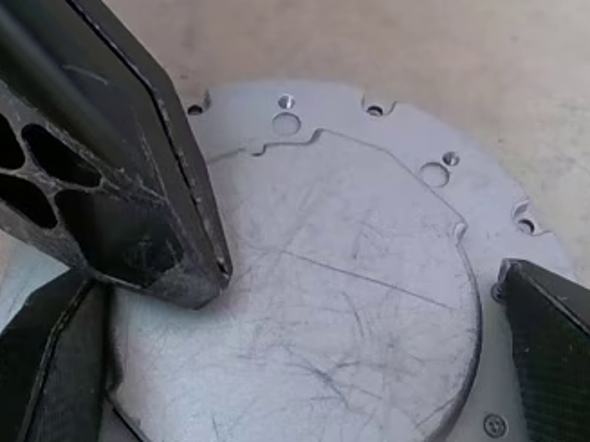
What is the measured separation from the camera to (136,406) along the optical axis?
9.1 centimetres

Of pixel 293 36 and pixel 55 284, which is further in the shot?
pixel 293 36

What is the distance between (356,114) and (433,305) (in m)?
0.04

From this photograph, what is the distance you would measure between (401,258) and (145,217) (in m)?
0.04

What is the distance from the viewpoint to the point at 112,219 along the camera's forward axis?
0.279 ft

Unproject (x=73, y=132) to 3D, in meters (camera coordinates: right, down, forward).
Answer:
(-0.025, -0.010, 0.076)

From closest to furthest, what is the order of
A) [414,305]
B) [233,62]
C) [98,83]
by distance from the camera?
[98,83] → [414,305] → [233,62]

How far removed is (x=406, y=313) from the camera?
4.01 inches

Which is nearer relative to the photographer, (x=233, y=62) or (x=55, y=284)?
(x=55, y=284)

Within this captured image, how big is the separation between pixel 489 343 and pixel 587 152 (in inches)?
2.97

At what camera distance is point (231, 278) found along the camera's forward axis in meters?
0.10

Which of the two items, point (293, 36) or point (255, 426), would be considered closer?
point (255, 426)

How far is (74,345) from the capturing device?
83 mm

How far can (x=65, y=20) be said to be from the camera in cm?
7.9

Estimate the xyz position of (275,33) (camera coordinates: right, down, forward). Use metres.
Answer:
(-0.005, -0.047, 0.174)

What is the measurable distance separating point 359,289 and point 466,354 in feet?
0.06

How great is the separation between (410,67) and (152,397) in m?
0.11

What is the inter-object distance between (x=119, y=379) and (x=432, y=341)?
0.04 metres

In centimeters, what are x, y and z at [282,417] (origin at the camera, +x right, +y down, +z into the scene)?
(-0.2, 2.5, 9.2)

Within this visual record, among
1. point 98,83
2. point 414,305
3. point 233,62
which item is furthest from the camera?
point 233,62

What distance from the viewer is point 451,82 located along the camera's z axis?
0.17 metres

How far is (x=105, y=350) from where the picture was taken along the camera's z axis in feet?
0.31

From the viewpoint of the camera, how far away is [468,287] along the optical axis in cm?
10.6
